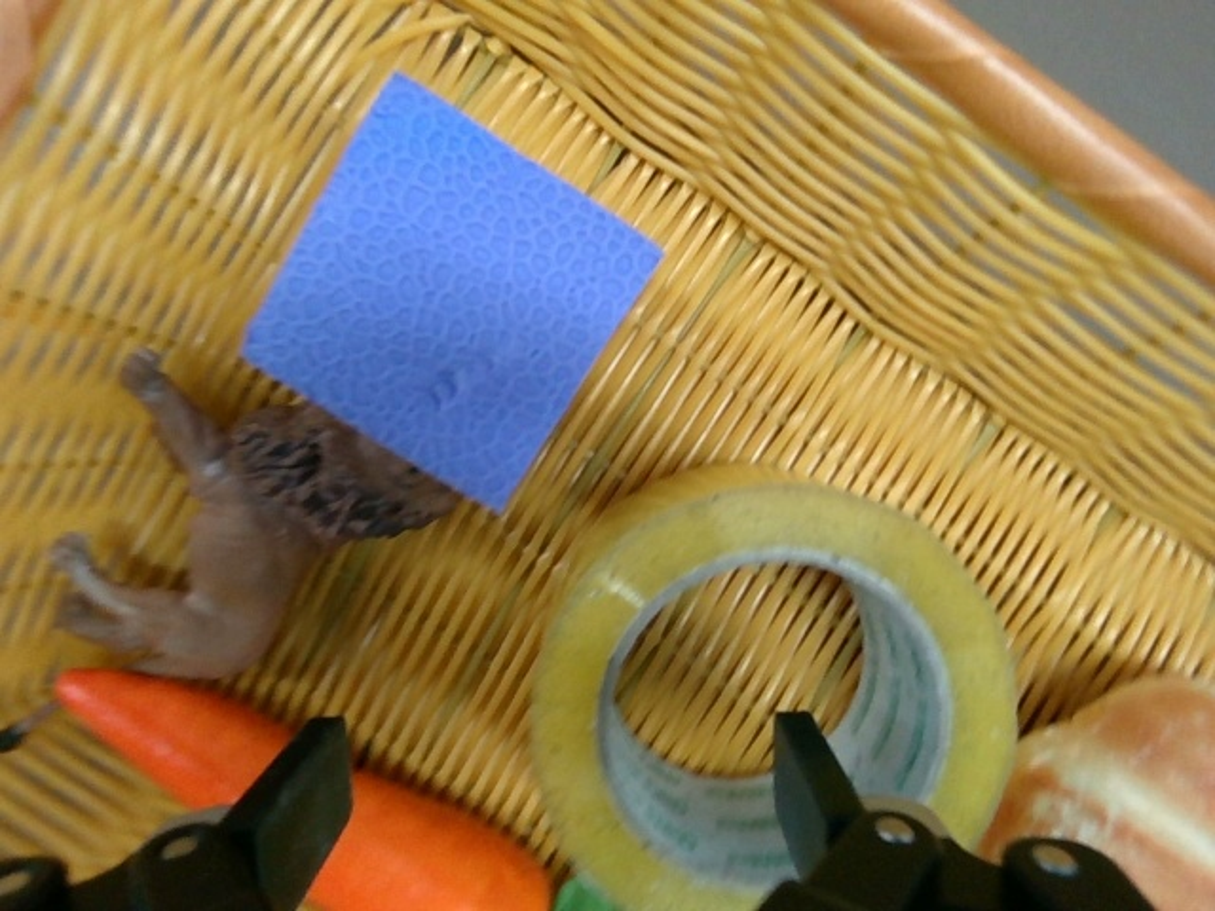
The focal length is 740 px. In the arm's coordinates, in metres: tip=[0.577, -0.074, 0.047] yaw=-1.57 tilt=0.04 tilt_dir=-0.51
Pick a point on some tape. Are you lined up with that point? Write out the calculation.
Tape: at (570, 705)
Spot straight below the gripper: (563, 725)
Gap right in the picture ≈ 0.002 m
Gap up in the picture ≈ 0.005 m
Picture right, in the arm's axes = (cos(yaw), sin(yaw)) = (cos(-1.57), sin(-1.57)) = (0.001, -1.000)
Picture up, in the arm's axes = (-sin(yaw), cos(yaw)) = (1.000, 0.001)
Move = gap right * picture right + gap up * picture up = 0.002 * (0.001, -1.000) + 0.005 * (1.000, 0.001) = (0.005, -0.002) m
Goal = tip + move = (0.577, -0.074) + (0.005, -0.002) = (0.582, -0.076) m
Length of the move = sqrt(0.005^2 + (-0.002)^2) = 0.005 m
Lined up (within 0.02 m)? 0.005 < 0.02, so yes
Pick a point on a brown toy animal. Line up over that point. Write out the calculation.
Brown toy animal: at (228, 551)
Spot straight below the gripper: (563, 725)
Gap right in the picture ≈ -0.080 m
Gap up in the picture ≈ 0.037 m
Picture right, in the arm's axes = (cos(yaw), sin(yaw)) = (cos(-1.57), sin(-1.57)) = (0.001, -1.000)
Picture up, in the arm's axes = (-sin(yaw), cos(yaw)) = (1.000, 0.001)
Move = gap right * picture right + gap up * picture up = -0.080 * (0.001, -1.000) + 0.037 * (1.000, 0.001) = (0.037, 0.080) m
Goal = tip + move = (0.577, -0.074) + (0.037, 0.080) = (0.614, 0.006) m
Length of the move = sqrt(0.037^2 + 0.080^2) = 0.088 m
Lined up already (within 0.02 m)? 0.088 >= 0.02, so no
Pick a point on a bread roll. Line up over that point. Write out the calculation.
Bread roll: at (1119, 779)
Spot straight below the gripper: (563, 725)
Gap right in the picture ≈ 0.137 m
Gap up in the picture ≈ -0.023 m
Picture right, in the arm's axes = (cos(yaw), sin(yaw)) = (cos(-1.57), sin(-1.57)) = (0.001, -1.000)
Picture up, in the arm's axes = (-sin(yaw), cos(yaw)) = (1.000, 0.001)
Move = gap right * picture right + gap up * picture up = 0.137 * (0.001, -1.000) + (-0.023) * (1.000, 0.001) = (-0.023, -0.137) m
Goal = tip + move = (0.577, -0.074) + (-0.023, -0.137) = (0.554, -0.211) m
Length of the move = sqrt((-0.023)^2 + (-0.137)^2) = 0.139 m
Lined up already (within 0.02 m)? 0.139 >= 0.02, so no
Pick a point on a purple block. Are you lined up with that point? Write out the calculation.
Purple block: at (448, 285)
Spot straight below the gripper: (563, 725)
Gap right in the picture ≈ -0.019 m
Gap up in the picture ≈ 0.094 m
Picture right, in the arm's axes = (cos(yaw), sin(yaw)) = (cos(-1.57), sin(-1.57)) = (0.001, -1.000)
Picture up, in the arm's axes = (-sin(yaw), cos(yaw)) = (1.000, 0.001)
Move = gap right * picture right + gap up * picture up = -0.019 * (0.001, -1.000) + 0.094 * (1.000, 0.001) = (0.094, 0.019) m
Goal = tip + move = (0.577, -0.074) + (0.094, 0.019) = (0.671, -0.055) m
Length of the move = sqrt(0.094^2 + 0.019^2) = 0.096 m
Lined up (within 0.02 m)? 0.096 >= 0.02, so no
